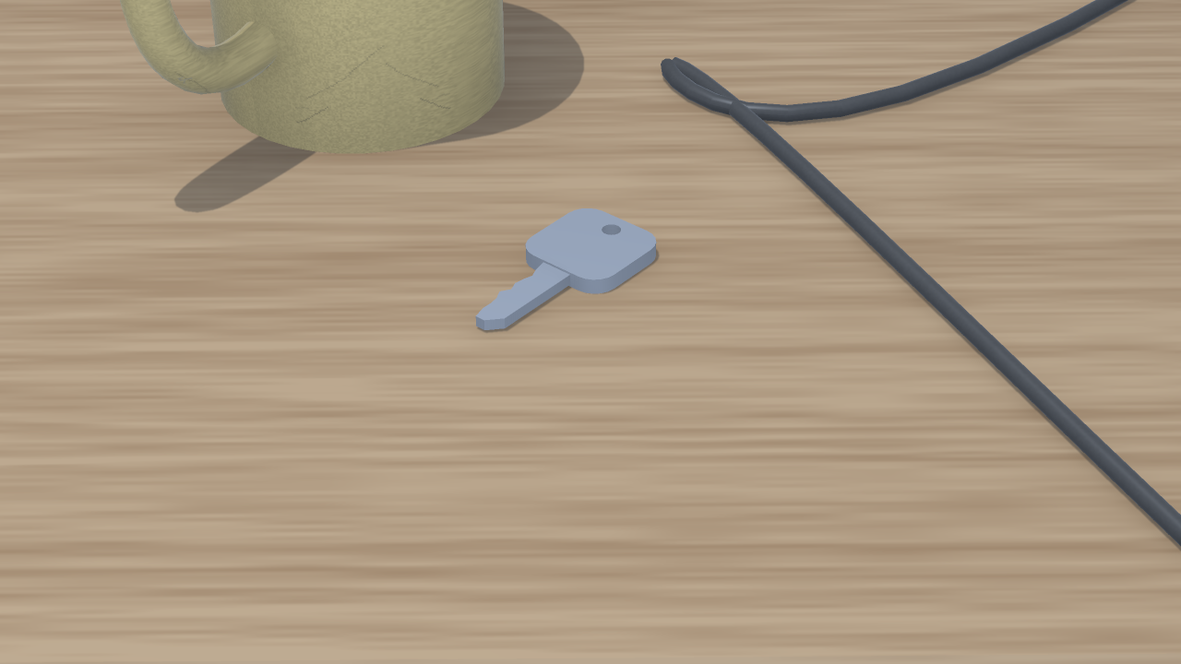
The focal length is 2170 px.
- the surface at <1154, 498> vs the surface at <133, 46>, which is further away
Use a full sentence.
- Seen from the camera, of the surface at <1154, 498> and the surface at <133, 46> the further one is the surface at <133, 46>.
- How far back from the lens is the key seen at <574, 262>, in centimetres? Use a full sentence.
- In camera coordinates, the key seen at <574, 262> has a depth of 44.0 cm.
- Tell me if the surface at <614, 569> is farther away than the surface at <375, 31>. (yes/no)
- No.
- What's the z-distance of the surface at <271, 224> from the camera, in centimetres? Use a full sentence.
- Along the camera's viewing axis, the surface at <271, 224> is 45.8 cm out.
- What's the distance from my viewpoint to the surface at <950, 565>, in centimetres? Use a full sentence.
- The estimated depth of the surface at <950, 565> from the camera is 37.0 cm.
